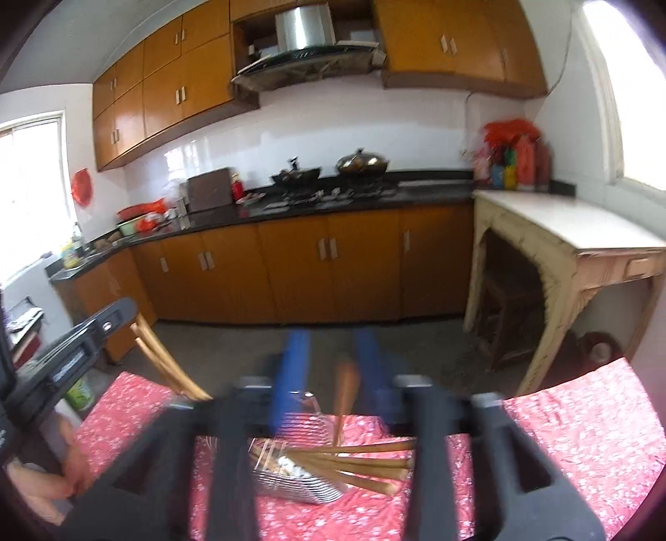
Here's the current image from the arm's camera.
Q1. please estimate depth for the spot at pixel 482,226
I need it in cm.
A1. 103.3 centimetres

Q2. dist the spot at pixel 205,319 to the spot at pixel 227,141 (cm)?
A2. 132.4 centimetres

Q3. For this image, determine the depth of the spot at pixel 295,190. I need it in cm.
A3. 144.0 centimetres

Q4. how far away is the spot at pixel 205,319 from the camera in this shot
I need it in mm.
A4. 1645 millimetres

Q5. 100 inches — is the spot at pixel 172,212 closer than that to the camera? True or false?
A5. true

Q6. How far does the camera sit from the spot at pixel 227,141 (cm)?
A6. 162.9 centimetres

